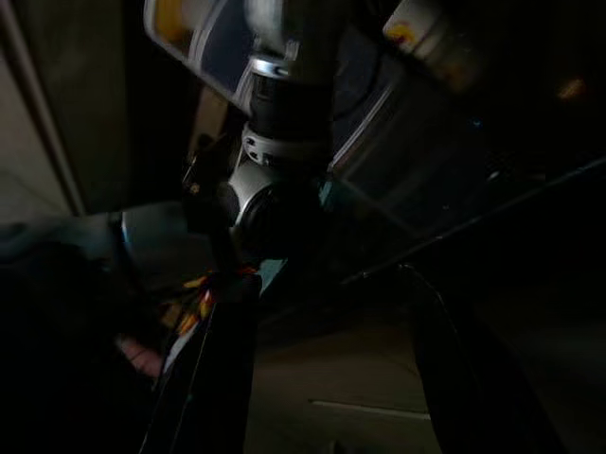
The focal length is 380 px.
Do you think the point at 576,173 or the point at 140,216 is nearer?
the point at 576,173

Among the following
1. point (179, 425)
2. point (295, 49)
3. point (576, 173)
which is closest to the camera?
point (179, 425)

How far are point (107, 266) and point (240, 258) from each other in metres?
0.09

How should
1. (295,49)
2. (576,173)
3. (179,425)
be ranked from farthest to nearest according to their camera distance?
(295,49), (576,173), (179,425)

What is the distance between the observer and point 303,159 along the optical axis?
0.864 ft

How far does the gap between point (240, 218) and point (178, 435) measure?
198mm

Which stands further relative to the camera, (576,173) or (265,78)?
(265,78)

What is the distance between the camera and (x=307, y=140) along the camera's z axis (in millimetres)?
261

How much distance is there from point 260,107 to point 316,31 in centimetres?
5.7

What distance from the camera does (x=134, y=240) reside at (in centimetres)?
24.4

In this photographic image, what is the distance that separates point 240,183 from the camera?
261 mm

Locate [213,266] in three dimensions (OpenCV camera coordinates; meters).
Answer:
(-0.062, 0.034, 0.267)

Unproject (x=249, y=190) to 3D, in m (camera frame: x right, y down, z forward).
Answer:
(-0.035, -0.018, 0.255)

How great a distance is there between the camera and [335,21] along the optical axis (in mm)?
227

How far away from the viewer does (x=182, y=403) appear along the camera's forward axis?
0.219 ft

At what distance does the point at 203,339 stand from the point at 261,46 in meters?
0.20

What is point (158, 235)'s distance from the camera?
25.1 centimetres

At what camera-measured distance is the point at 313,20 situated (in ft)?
0.72

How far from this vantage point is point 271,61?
0.23 metres

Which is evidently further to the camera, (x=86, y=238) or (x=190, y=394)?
(x=86, y=238)

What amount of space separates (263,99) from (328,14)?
0.06m

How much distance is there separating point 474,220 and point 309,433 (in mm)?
774

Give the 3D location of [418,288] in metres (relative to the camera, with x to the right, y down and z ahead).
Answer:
(0.029, 0.018, 0.097)
